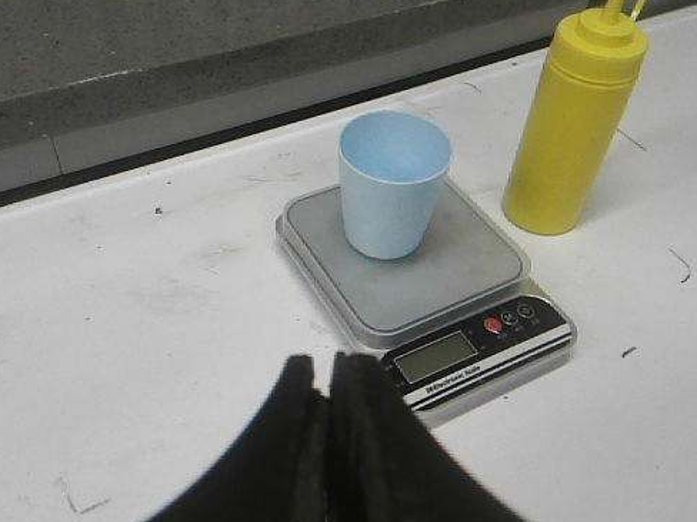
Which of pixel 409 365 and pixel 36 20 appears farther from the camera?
pixel 36 20

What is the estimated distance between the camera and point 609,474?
43.2 centimetres

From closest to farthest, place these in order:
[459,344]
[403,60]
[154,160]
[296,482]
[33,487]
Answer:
[296,482] → [33,487] → [459,344] → [154,160] → [403,60]

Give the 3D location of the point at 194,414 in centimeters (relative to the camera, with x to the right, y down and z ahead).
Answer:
(-9.7, 9.7, 44.4)

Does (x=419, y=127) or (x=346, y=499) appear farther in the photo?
(x=419, y=127)

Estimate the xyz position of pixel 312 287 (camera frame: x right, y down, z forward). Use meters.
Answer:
(-0.026, 0.019, 0.502)

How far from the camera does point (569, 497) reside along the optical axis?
420mm

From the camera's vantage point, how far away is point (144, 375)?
0.462 metres

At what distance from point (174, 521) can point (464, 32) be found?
2.302 ft

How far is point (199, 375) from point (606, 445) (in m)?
0.263

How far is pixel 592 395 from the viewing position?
1.545ft

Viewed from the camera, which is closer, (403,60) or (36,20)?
(36,20)

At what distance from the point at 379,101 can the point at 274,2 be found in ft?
0.468

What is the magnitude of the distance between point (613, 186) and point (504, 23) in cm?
22.0

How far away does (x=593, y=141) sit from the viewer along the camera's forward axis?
1.651 ft

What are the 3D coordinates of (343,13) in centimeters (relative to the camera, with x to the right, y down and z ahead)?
(-0.5, -22.2, 62.5)

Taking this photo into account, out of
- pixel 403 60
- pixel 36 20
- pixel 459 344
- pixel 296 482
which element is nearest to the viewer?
pixel 296 482

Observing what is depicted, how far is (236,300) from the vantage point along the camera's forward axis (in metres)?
0.511

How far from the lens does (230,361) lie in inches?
18.62

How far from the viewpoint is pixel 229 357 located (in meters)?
0.476

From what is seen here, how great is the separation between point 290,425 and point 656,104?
726 millimetres

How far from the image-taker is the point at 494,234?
1.706ft

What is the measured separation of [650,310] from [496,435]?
170mm
